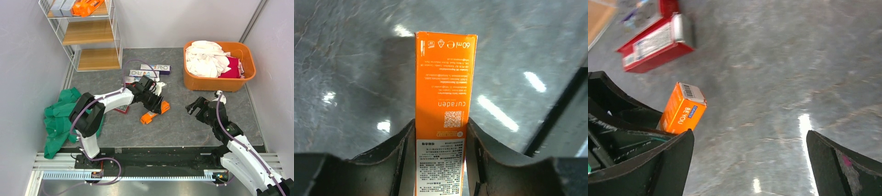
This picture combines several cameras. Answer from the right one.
Along the tool axis, the red carton near column 654, row 39 sits beyond the tool tip by 9.2 inches.
The side of the gripper that the red carton near column 654, row 39 is on is the left.
